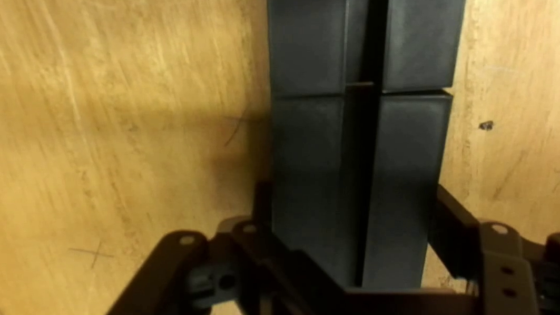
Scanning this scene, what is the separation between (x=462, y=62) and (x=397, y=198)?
58mm

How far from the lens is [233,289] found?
0.118m

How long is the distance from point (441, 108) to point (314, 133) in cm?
4.3

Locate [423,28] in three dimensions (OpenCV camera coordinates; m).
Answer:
(0.044, -0.040, 0.119)

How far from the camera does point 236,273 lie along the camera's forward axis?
0.382 ft

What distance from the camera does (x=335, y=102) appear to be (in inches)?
4.96

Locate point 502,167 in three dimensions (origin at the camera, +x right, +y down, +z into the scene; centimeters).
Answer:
(9.7, 0.4, 16.8)

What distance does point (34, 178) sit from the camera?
0.155 metres

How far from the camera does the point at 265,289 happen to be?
9.9 cm

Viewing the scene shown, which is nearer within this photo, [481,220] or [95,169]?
[95,169]

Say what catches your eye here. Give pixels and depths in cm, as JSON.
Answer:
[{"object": "black bar", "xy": [405, 169], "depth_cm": 13.8}]

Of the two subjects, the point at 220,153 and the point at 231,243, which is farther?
the point at 220,153

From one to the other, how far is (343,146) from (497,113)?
0.219 feet

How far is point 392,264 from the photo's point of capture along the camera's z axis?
0.154 m

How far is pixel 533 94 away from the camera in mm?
155

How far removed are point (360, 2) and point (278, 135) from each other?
0.170 ft

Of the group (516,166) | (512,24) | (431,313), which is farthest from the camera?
(516,166)

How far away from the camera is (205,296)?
0.115 meters
